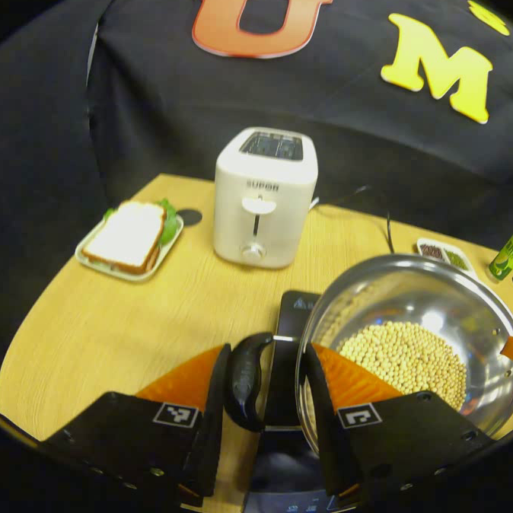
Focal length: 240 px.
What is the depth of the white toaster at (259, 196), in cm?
26.3
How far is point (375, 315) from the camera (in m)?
0.220
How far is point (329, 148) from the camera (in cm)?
50.7
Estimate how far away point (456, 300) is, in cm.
21.2
